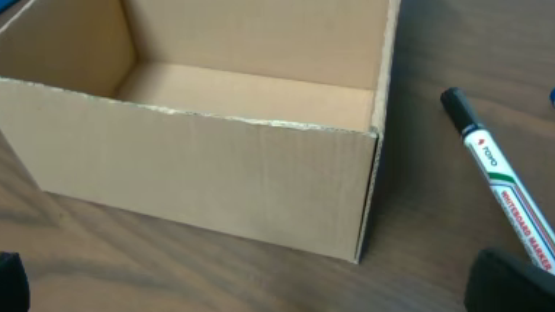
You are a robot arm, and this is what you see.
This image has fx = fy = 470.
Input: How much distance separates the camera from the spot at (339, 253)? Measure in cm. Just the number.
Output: 24.3
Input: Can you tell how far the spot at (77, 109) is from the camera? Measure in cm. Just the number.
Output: 20.0
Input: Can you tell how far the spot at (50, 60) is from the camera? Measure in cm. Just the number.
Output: 25.9
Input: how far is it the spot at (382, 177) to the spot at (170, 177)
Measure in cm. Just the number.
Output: 12.4
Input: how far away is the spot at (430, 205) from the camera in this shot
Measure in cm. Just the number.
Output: 26.7
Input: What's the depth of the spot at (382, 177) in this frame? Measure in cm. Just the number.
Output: 28.0
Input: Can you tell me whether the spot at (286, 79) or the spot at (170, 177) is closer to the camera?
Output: spot at (170, 177)
